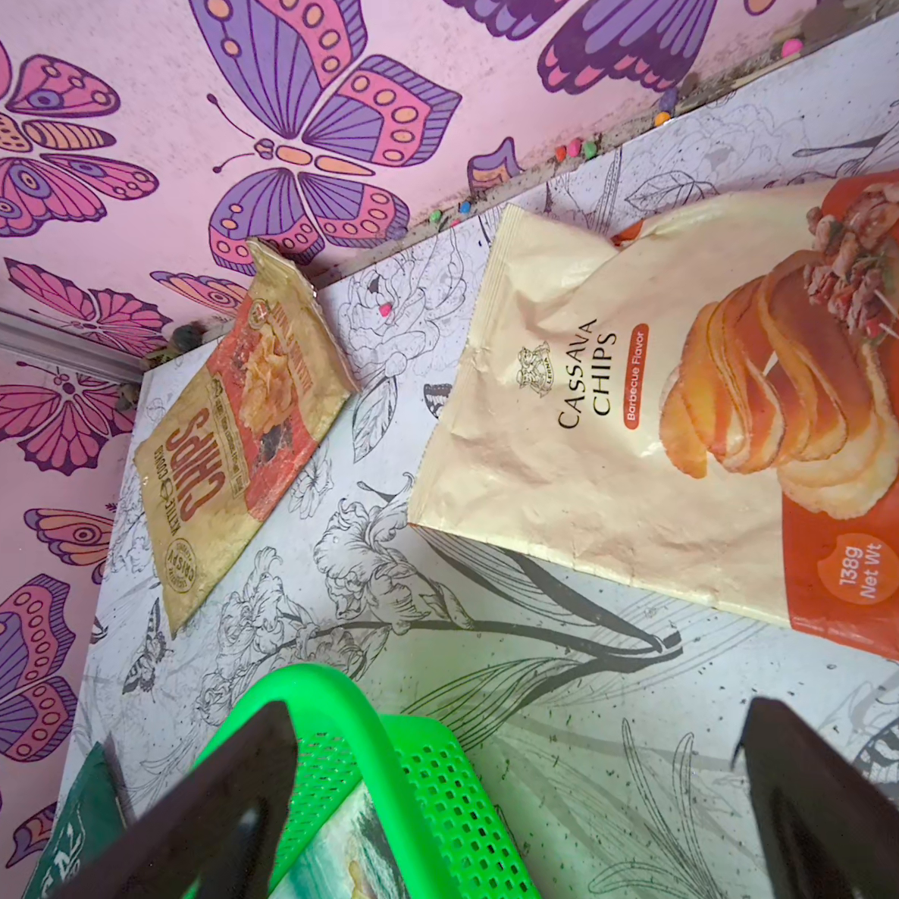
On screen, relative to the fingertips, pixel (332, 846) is lower.
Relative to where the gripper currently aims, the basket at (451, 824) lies 3.2 centimeters to the left and 15.6 centimeters down.
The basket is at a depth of 22.8 centimeters.
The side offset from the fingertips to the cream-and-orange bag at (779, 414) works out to 11.1 centimeters to the right.
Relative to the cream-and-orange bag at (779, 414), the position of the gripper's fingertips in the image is lower.
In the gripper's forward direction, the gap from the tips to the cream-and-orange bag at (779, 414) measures 14.3 centimeters.
